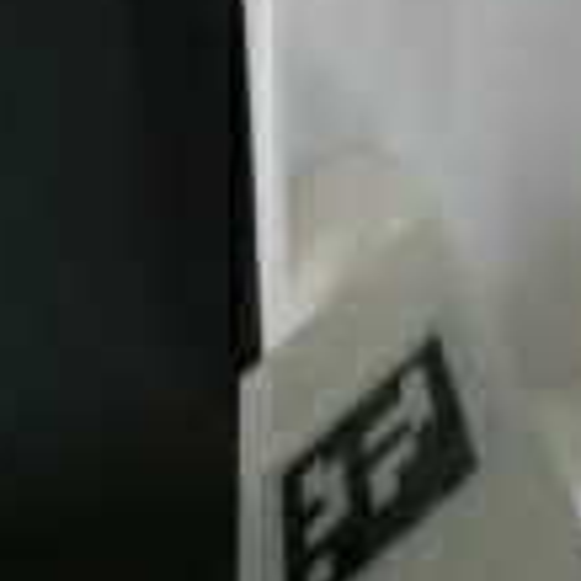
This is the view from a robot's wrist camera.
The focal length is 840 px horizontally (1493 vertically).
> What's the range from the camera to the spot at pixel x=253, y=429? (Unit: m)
Around 0.106 m
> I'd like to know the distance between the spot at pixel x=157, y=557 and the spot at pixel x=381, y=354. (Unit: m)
Around 0.073 m
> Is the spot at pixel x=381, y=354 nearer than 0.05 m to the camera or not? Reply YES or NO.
NO
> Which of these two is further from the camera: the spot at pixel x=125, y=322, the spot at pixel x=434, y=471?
The spot at pixel x=125, y=322
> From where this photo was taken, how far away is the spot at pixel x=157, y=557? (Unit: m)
Around 0.157 m
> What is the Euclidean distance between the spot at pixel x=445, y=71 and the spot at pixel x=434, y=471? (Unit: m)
Around 0.073 m
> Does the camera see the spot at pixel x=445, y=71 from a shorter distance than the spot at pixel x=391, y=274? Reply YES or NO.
NO
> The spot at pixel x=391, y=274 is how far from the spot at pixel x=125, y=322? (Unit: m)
Around 0.059 m
